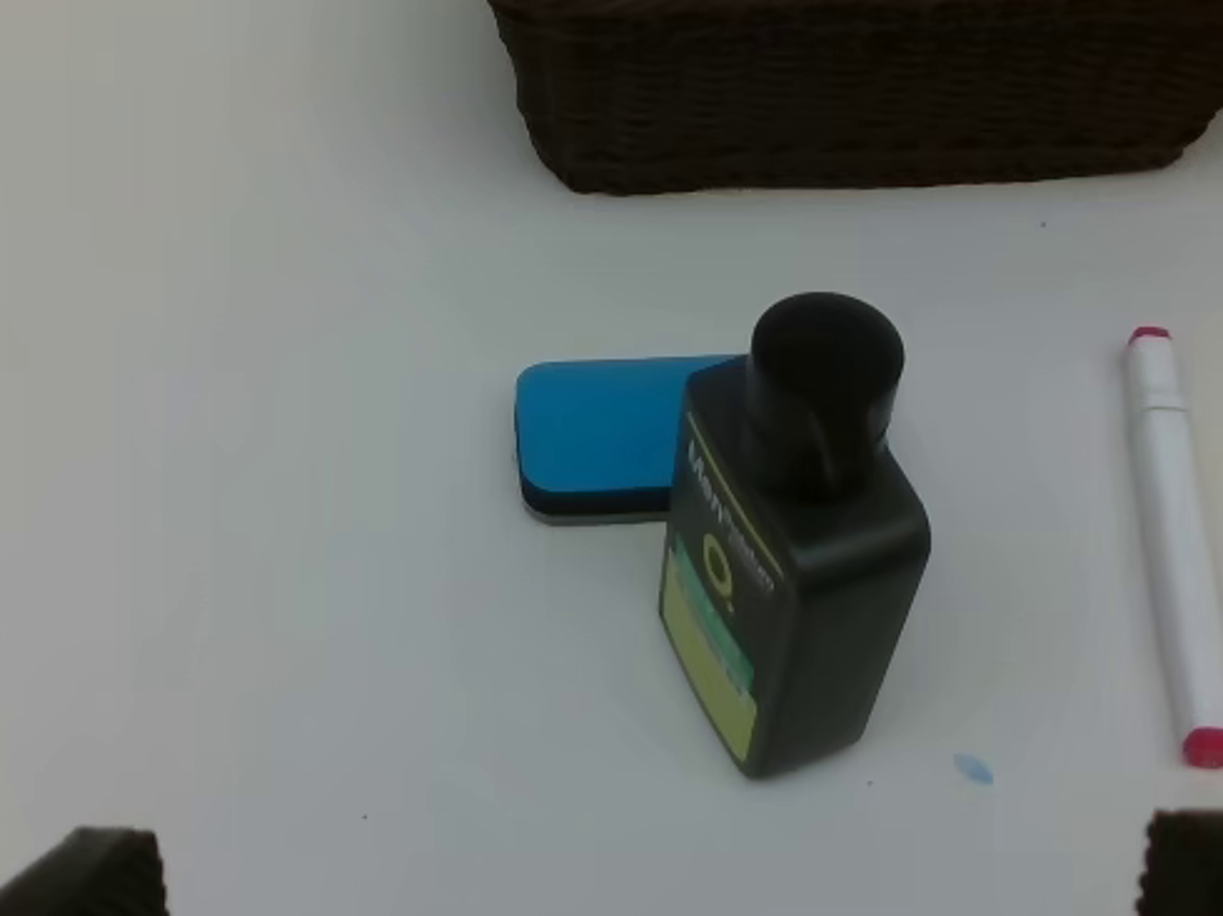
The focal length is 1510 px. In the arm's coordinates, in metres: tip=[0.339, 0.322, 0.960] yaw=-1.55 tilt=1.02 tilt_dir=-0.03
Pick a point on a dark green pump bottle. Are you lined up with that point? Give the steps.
Dark green pump bottle: at (797, 527)
Going straight down, the gripper lands: below the picture
Offset right in the picture ~ 0.052 m
Offset up in the picture ~ 0.135 m
Picture right, in the arm's axes = (cos(yaw), sin(yaw)) = (cos(-1.55), sin(-1.55)) = (0.021, -1.000)
Picture up, in the arm's axes = (-sin(yaw), cos(yaw)) = (1.000, 0.021)
Move = offset right * picture right + offset up * picture up = 0.052 * (0.021, -1.000) + 0.135 * (1.000, 0.021) = (0.136, -0.049) m
Target = tip + move = (0.339, 0.322) + (0.136, -0.049) = (0.475, 0.273) m
Distance to move = sqrt(0.136**2 + (-0.049)**2) = 0.145 m
Lined up (within 0.02 m)? 0.145 >= 0.02, so no
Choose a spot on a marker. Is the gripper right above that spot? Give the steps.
Marker: at (1184, 590)
Going straight down, the gripper lands: below the picture
Offset right in the picture ~ 0.181 m
Offset up in the picture ~ 0.177 m
Picture right, in the arm's axes = (cos(yaw), sin(yaw)) = (cos(-1.55), sin(-1.55)) = (0.021, -1.000)
Picture up, in the arm's axes = (-sin(yaw), cos(yaw)) = (1.000, 0.021)
Move = offset right * picture right + offset up * picture up = 0.181 * (0.021, -1.000) + 0.177 * (1.000, 0.021) = (0.181, -0.177) m
Target = tip + move = (0.339, 0.322) + (0.181, -0.177) = (0.520, 0.145) m
Distance to move = sqrt(0.181**2 + (-0.177)**2) = 0.253 m
Lined up (within 0.02 m)? 0.253 >= 0.02, so no
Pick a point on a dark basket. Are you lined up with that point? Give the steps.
Dark basket: at (707, 41)
Going straight down, the gripper lands: below the picture
Offset right in the picture ~ 0.045 m
Offset up in the picture ~ 0.328 m
Picture right, in the arm's axes = (cos(yaw), sin(yaw)) = (cos(-1.55), sin(-1.55)) = (0.021, -1.000)
Picture up, in the arm's axes = (-sin(yaw), cos(yaw)) = (1.000, 0.021)
Move = offset right * picture right + offset up * picture up = 0.045 * (0.021, -1.000) + 0.328 * (1.000, 0.021) = (0.329, -0.038) m
Target = tip + move = (0.339, 0.322) + (0.329, -0.038) = (0.668, 0.284) m
Distance to move = sqrt(0.329**2 + (-0.038)**2) = 0.331 m
Lined up (within 0.02 m)? 0.331 >= 0.02, so no
